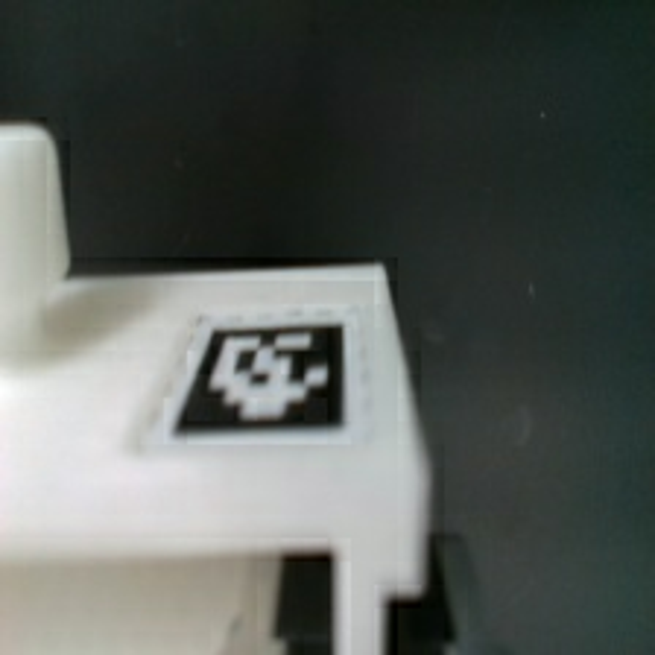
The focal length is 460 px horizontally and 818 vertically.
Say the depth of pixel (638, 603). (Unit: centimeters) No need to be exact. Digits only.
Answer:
16
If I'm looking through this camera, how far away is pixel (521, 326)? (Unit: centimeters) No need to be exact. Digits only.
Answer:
14
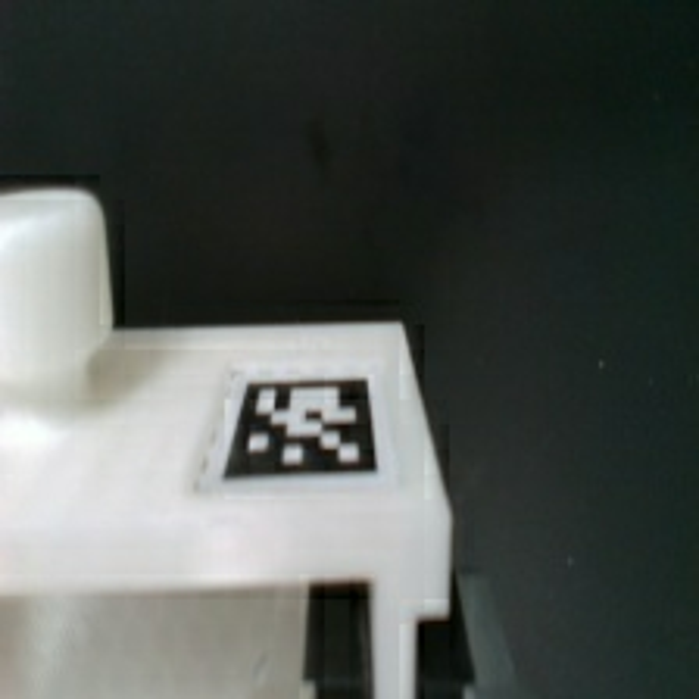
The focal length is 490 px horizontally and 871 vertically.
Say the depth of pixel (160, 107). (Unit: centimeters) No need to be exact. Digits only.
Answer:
10
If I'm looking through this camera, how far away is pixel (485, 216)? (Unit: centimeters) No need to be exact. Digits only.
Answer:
11
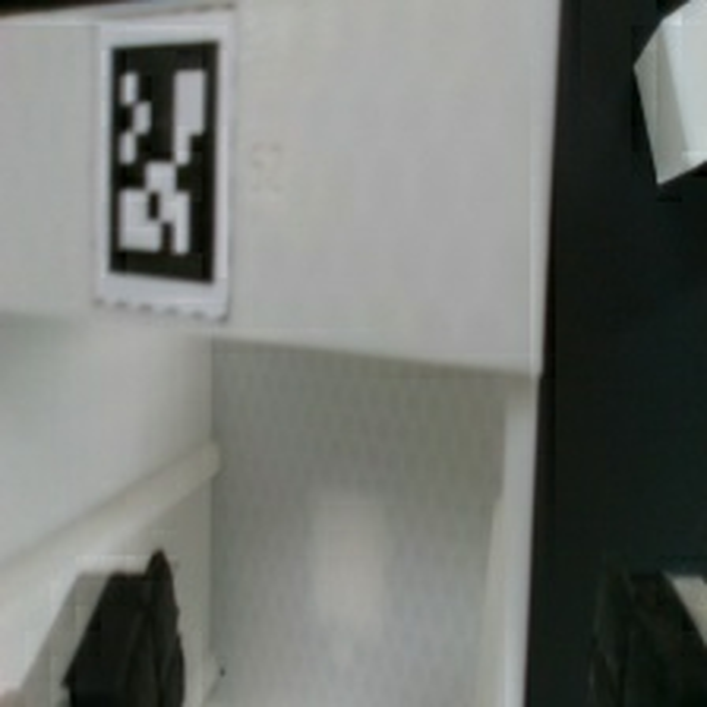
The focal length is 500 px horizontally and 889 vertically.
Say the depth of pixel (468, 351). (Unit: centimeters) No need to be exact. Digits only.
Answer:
7
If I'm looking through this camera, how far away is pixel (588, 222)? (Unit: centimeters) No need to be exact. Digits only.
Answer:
15
